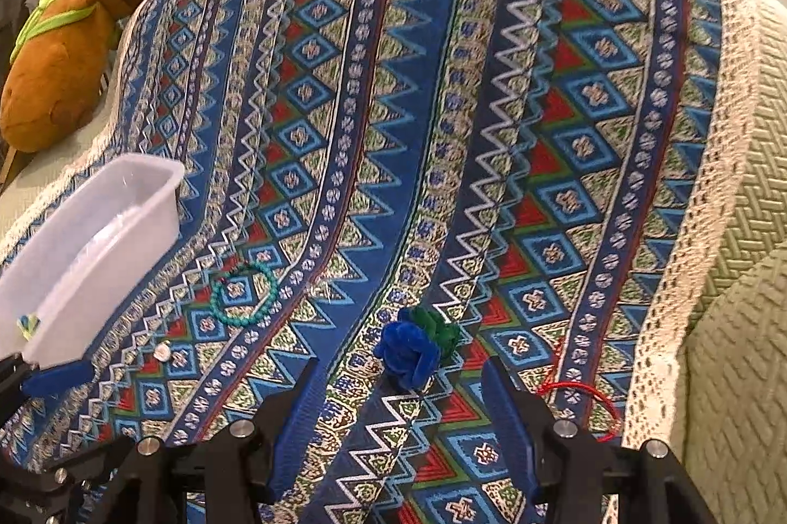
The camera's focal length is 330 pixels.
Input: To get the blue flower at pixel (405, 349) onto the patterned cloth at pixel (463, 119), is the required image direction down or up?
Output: Up
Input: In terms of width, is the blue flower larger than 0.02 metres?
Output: Yep
